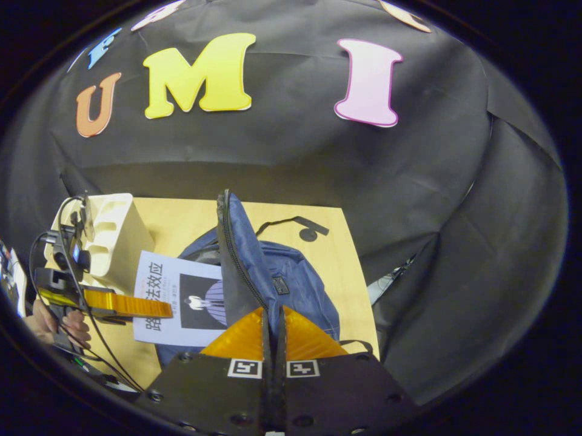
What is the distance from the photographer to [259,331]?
9.5cm

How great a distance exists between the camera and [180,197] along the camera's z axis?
0.674 meters

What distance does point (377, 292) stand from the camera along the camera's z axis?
3.861ft

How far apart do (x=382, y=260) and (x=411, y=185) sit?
1.372 ft

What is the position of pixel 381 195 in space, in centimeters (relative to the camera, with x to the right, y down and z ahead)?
(29.2, -8.9, 60.1)

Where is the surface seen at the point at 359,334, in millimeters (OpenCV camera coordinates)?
(166, 294, 365)

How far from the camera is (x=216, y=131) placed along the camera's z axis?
486 millimetres

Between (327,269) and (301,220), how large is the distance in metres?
0.202

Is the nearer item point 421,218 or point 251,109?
point 251,109

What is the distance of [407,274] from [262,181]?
80.0 cm

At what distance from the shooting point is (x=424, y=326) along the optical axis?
55.9cm

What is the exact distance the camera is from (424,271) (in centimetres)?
69.0

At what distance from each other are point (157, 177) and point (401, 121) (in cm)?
79.5

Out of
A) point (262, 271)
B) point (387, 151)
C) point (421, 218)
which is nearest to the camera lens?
point (262, 271)

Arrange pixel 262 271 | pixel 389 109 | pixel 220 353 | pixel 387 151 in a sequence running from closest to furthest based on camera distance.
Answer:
pixel 220 353 < pixel 262 271 < pixel 389 109 < pixel 387 151

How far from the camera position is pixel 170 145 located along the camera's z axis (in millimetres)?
511

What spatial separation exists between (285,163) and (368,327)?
1.745 feet

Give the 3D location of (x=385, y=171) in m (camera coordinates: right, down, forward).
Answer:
(0.282, -0.161, 0.538)

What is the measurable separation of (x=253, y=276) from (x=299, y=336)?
65 mm

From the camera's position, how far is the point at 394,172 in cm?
53.5

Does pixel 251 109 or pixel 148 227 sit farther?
pixel 148 227

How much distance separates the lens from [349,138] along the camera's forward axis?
0.474 metres
